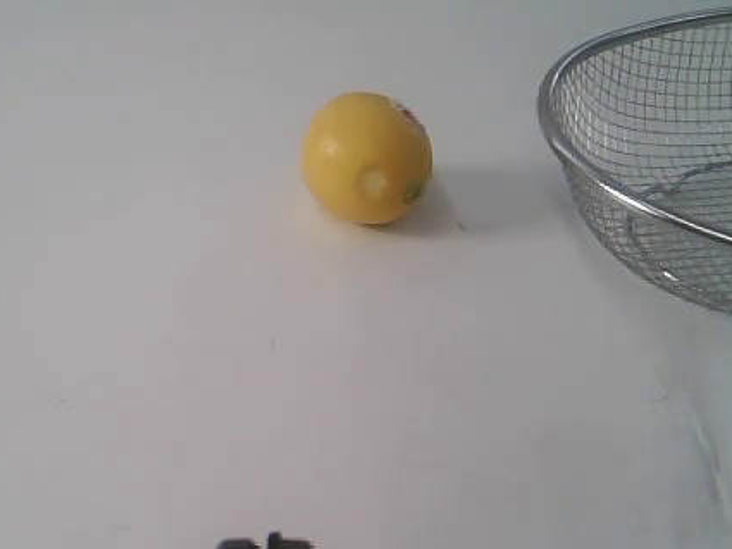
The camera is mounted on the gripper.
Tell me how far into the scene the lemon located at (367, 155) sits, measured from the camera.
~362mm
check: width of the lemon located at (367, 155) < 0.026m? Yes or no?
no
